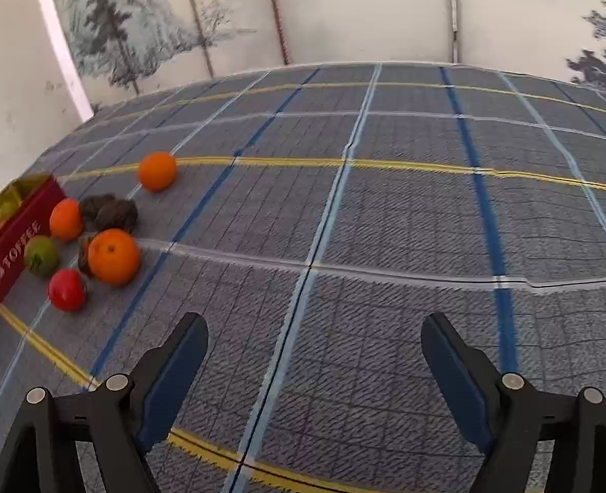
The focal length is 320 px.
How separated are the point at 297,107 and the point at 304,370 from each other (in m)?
0.32

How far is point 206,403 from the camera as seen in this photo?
0.13 meters

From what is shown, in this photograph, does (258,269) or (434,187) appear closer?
(258,269)

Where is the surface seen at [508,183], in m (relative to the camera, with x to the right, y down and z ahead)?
(0.153, -0.045, 0.196)

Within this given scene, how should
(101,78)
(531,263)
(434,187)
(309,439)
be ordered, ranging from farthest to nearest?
1. (101,78)
2. (434,187)
3. (531,263)
4. (309,439)

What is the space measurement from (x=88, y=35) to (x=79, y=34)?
3.40 inches

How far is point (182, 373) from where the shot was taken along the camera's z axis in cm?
8.2

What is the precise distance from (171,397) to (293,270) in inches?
4.41

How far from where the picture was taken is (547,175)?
0.20m

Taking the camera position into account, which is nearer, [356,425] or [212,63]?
[356,425]

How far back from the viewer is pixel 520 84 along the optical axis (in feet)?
1.14

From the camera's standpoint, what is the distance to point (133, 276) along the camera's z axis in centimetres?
19.7

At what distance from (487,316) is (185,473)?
15.7 cm

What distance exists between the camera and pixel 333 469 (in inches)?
3.98

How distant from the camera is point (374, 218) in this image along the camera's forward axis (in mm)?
196

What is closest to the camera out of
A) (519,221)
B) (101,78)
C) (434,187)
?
(519,221)

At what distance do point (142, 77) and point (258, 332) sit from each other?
5.242 feet

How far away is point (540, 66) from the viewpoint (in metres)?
0.53

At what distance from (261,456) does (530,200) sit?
0.736 feet

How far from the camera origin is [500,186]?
19.6 cm

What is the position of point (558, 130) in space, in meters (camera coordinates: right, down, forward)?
(0.276, -0.121, 0.242)

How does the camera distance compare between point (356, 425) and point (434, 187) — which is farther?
point (434, 187)

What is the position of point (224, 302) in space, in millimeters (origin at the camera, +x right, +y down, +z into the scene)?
(-44, 31, 171)
